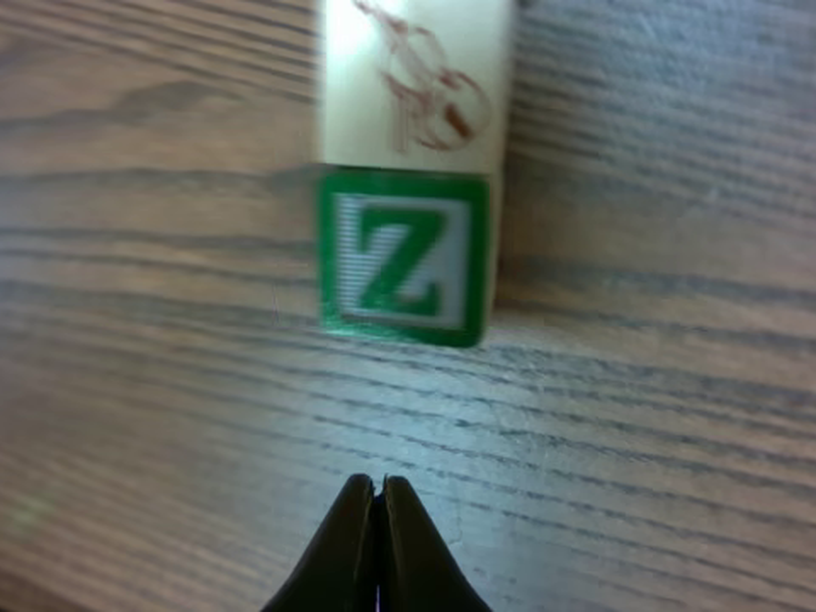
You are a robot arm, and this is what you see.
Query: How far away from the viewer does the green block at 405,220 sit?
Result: About 9.3 cm.
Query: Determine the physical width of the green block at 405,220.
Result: 2.9 cm wide.
